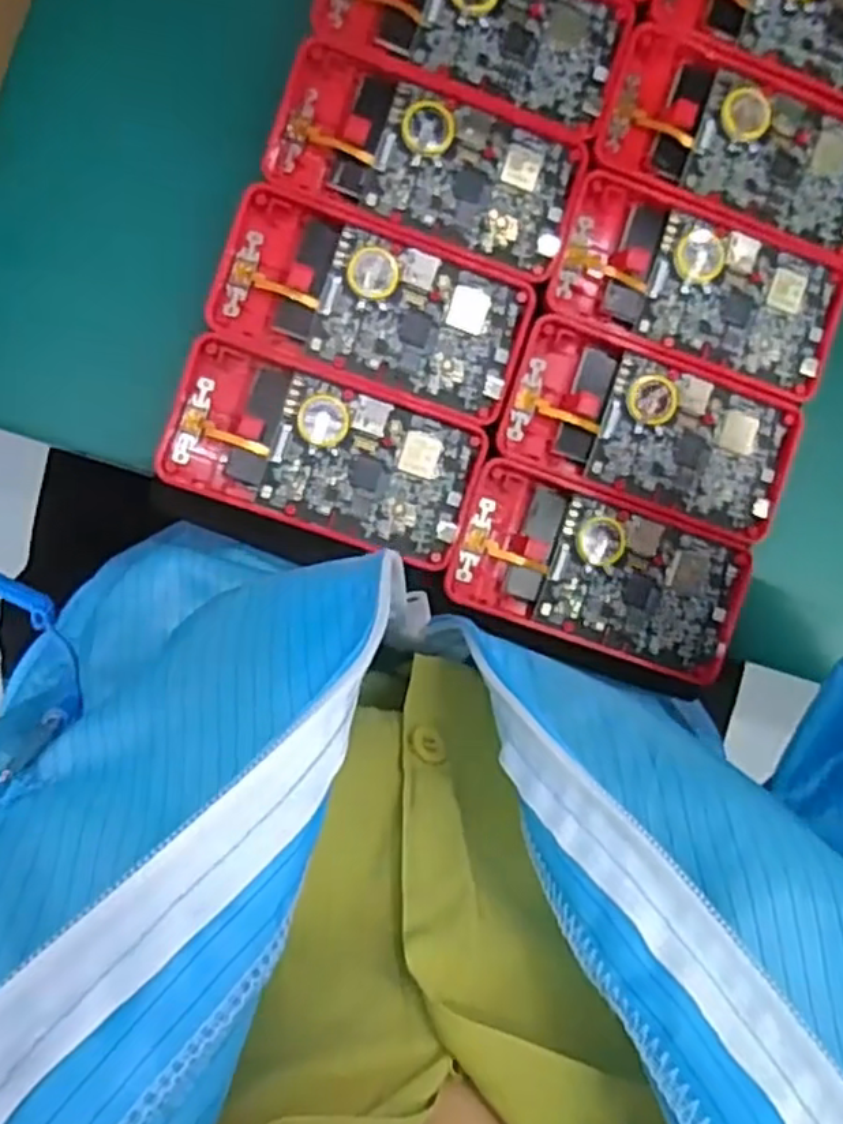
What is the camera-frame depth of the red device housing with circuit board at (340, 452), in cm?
34.1
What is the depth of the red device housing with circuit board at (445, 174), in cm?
34.1
